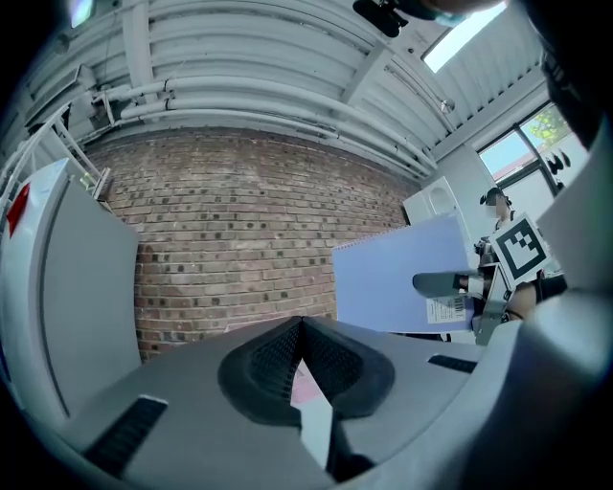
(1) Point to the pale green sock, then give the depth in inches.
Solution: I don't see any pale green sock in this image.
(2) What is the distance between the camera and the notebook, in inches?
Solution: 8.2 inches.
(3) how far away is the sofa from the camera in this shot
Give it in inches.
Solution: I can't tell, because I don't see any sofa.
